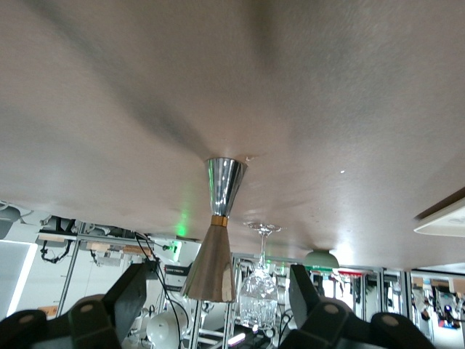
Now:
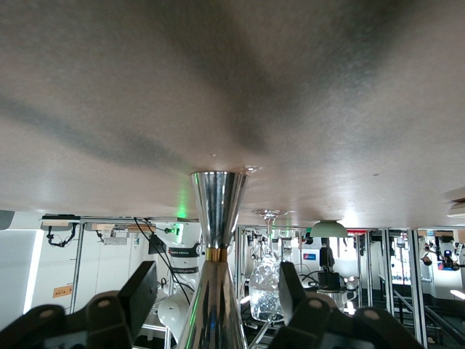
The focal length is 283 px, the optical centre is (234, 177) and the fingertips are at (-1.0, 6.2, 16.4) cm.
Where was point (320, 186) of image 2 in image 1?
[313, 188]
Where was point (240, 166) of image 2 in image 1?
[244, 154]
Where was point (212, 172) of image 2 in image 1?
[221, 158]
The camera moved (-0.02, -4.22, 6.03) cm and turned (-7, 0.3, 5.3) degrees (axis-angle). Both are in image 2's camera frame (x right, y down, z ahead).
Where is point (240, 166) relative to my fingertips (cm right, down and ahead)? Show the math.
In image 1: (244, 154)
Lens distortion: small
Without the rotation = (244, 154) rotated by (7, -0.3, -5.3) degrees = (239, 118)
Shift in y = 118 - 166 = -48 px
Pixels from centre = 118 - 177 = -59 px
Depth = (focal length · move down - pixels from centre · move ahead) / shift = (283 · (-4.22) - (-59) · 6.03) / (-48) = (-1194.26 - (-355.77)) / (-48) = -838.49 / (-48) = 17.5 cm
Right of the camera = (x - centre x) · depth / focal length = (240 - 234) · 17.5 / 283 = 0.4 cm
Down from the camera = (y - centre y) · depth / focal length = (166 - 177) · 17.5 / 283 = -0.7 cm
From the fingertips = (right, down, depth) - fingertips = (0.4, -0.7, 17.5) - (-1.0, 6.2, 16.4) = (1.4, -6.9, 1.1) cm
Would the fingertips close on that exact spot? no
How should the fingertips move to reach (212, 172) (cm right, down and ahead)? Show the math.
In image 1: (221, 158)
Lens distortion: small
Without the rotation = (221, 158) rotated by (7, -0.3, -5.3) degrees = (216, 124)
Shift in y = 124 - 172 = -48 px
Pixels from centre = 124 - 177 = -53 px
Depth = (focal length · move down - pixels from centre · move ahead) / shift = (283 · (-4.22) - (-53) · 6.03) / (-48) = (-1194.26 - (-319.59)) / (-48) = -874.67 / (-48) = 18.2 cm
Right of the camera = (x - centre x) · depth / focal length = (212 - 234) · 18.2 / 283 = -1.4 cm
Down from the camera = (y - centre y) · depth / focal length = (172 - 177) · 18.2 / 283 = -0.3 cm
From the fingertips = (right, down, depth) - fingertips = (-1.4, -0.3, 18.2) - (-1.0, 6.2, 16.4) = (-0.4, -6.5, 1.8) cm
Would the fingertips close on that exact spot? no
